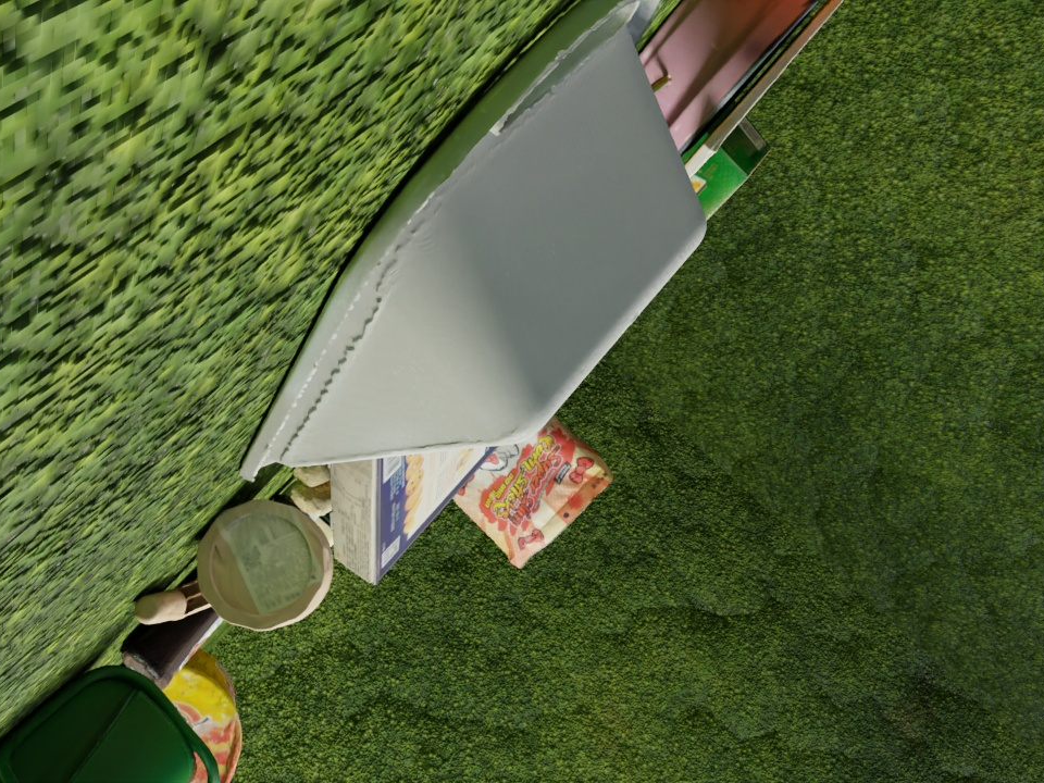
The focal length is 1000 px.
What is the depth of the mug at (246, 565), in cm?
64.6
